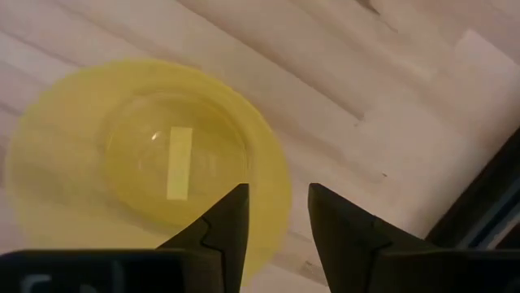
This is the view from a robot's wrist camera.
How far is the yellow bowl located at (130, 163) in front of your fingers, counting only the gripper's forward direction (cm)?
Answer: 6 cm.
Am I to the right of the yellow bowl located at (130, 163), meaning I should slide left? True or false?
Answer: True.
